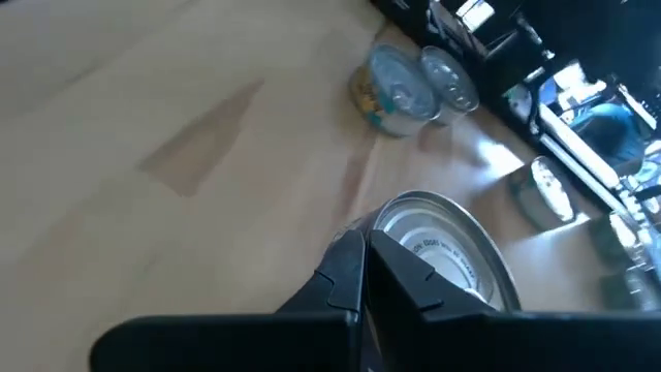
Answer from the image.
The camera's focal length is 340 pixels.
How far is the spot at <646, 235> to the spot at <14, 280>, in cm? Roughly 75.7 centimeters.
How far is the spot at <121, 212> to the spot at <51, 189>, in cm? Roughly 2.9 centimeters.
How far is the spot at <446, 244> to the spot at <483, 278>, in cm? Roughly 2.3 centimeters.
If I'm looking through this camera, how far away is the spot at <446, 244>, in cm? Roughly 14.0 centimeters.
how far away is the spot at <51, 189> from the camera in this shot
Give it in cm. Roughly 14.7 centimeters.
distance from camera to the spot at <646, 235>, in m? Roughly 0.545 meters.
